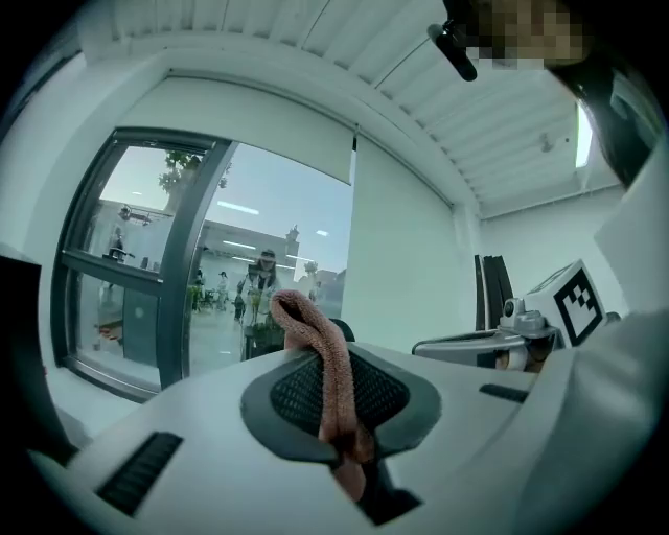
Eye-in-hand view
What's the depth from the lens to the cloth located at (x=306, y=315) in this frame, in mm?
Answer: 94
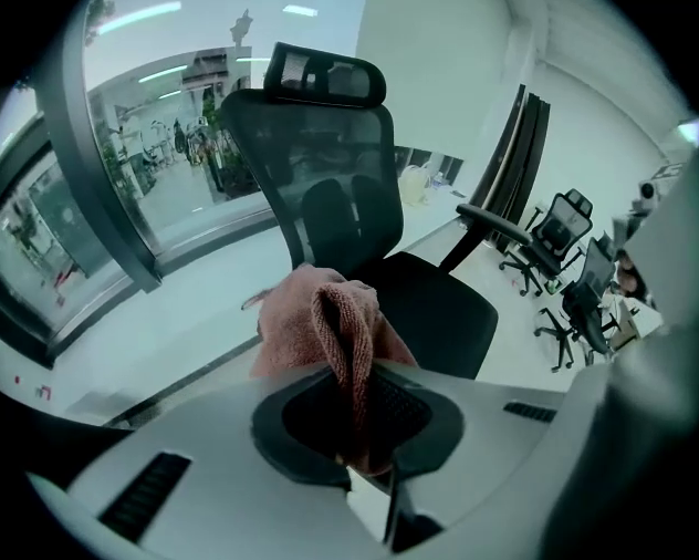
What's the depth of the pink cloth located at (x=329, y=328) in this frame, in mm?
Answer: 93
